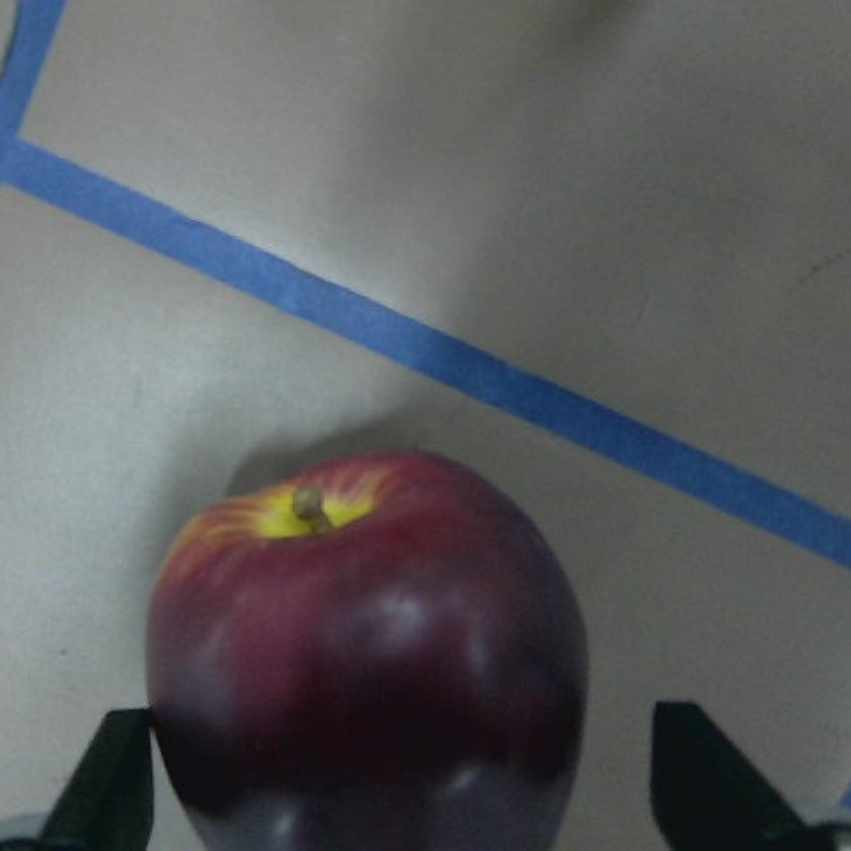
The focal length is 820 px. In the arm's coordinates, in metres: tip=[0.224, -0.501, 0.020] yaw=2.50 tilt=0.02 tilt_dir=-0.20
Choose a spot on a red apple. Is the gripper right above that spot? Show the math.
Red apple: at (369, 678)
Spot straight below the gripper: (396, 723)
Gap right in the picture ≈ -0.006 m
Gap up in the picture ≈ 0.023 m
Picture right, in the arm's axes = (cos(yaw), sin(yaw)) = (cos(2.50), sin(2.50)) = (-0.801, 0.598)
Picture up, in the arm's axes = (-sin(yaw), cos(yaw)) = (-0.598, -0.801)
Move = gap right × picture right + gap up × picture up = -0.006 × (-0.801, 0.598) + 0.023 × (-0.598, -0.801) = (-0.009, -0.022) m
Target = tip + move = (0.224, -0.501) + (-0.009, -0.022) = (0.215, -0.523) m
Distance to move = √((-0.009)² + (-0.022)²) = 0.024 m
Lined up (within 0.02 m)? 0.024 ≥ 0.02, so no
